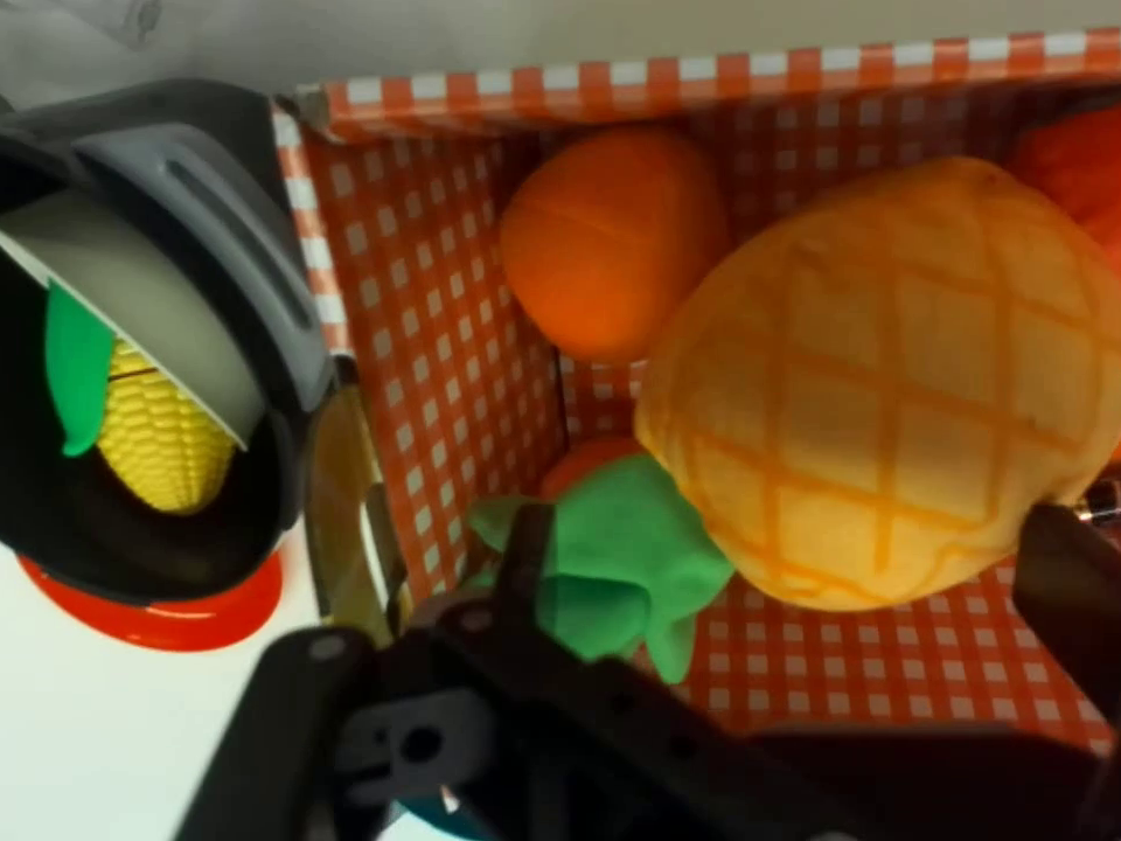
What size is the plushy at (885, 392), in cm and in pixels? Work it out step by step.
Actual size ≈ 9.0 cm
Edges: (705, 525), (1091, 241)
Apparent size = √((1091 - 705)² + (525 - 241)²) = 479 px
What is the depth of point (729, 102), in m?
0.13
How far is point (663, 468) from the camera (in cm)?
18.6
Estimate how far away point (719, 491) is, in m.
0.16
